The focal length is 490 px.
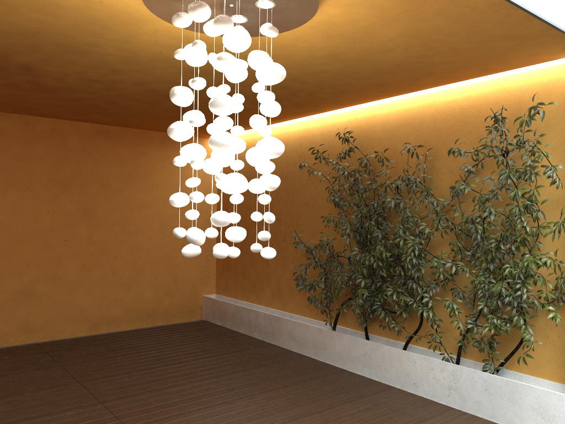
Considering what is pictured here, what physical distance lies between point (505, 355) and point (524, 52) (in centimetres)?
256

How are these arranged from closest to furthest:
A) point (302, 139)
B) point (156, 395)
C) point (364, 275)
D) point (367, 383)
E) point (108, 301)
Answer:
point (156, 395) < point (367, 383) < point (364, 275) < point (302, 139) < point (108, 301)

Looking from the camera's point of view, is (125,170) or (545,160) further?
(125,170)

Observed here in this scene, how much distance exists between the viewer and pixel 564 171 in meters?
3.96

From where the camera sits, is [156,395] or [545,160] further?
[156,395]

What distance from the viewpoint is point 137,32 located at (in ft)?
11.3

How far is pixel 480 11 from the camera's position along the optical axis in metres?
3.02

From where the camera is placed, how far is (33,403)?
4.40 metres

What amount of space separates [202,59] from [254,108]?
9.61 feet

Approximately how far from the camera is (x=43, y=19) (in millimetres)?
3220

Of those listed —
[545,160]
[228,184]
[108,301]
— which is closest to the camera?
[228,184]

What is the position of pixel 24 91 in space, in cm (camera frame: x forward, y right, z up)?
(515, -272, 127)

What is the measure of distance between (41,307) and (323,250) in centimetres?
393

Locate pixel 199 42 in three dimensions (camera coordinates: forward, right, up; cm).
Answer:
(255, -43, 88)

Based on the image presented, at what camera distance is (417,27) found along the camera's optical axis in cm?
328

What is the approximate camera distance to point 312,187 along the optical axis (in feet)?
20.9

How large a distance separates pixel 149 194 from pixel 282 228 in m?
2.19

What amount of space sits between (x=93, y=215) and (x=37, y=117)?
149cm

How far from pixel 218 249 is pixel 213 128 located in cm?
73

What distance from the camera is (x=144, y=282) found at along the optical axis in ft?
24.4

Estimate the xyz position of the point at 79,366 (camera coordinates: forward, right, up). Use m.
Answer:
(5.46, -2.27, -1.73)

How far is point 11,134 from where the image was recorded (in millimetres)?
6312

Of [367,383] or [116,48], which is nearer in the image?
[116,48]
